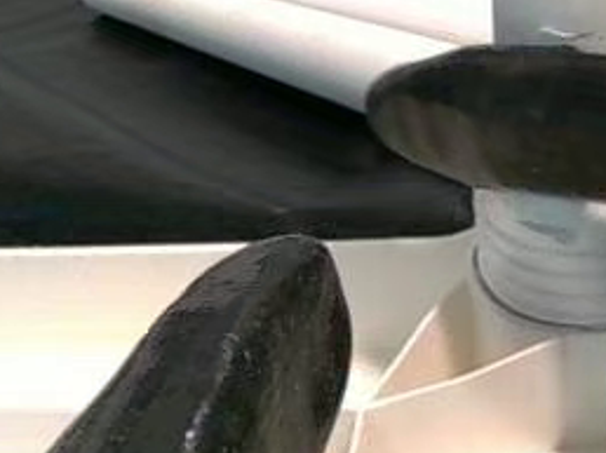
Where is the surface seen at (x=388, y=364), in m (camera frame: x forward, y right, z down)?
(0.192, 0.018, 0.028)

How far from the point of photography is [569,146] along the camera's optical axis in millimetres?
147

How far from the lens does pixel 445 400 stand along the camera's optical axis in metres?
0.177

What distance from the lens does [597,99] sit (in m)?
0.142

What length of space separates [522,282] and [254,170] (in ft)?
0.369

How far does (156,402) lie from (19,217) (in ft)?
0.672

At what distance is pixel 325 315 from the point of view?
0.095 metres

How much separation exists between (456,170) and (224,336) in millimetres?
104

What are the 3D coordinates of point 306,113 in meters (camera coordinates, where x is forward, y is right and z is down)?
(0.308, 0.002, -0.036)

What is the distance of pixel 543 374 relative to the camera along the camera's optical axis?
17.9 cm

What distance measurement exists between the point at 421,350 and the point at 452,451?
2.0 centimetres

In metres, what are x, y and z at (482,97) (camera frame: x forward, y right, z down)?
(0.157, 0.031, -0.022)

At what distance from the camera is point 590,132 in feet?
0.471

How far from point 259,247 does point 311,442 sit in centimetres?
2.0

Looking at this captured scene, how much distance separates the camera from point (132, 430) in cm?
6.8

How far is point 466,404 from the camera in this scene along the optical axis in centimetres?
17.8

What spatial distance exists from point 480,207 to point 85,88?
0.607 ft

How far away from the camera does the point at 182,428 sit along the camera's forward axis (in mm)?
67
